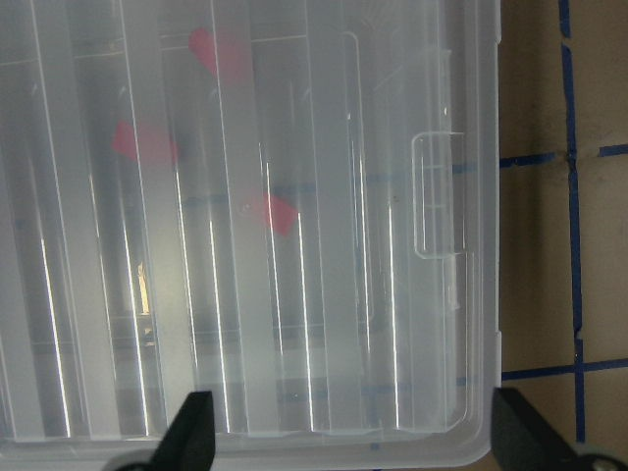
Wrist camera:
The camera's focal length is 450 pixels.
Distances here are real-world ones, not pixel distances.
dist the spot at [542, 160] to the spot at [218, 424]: 409 mm
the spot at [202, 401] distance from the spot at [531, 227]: 447 mm
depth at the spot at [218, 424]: 350 mm
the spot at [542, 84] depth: 472 mm
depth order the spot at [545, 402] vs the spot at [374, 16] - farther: The spot at [545, 402]
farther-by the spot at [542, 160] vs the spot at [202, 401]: 346 mm
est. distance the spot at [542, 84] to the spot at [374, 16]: 257 mm
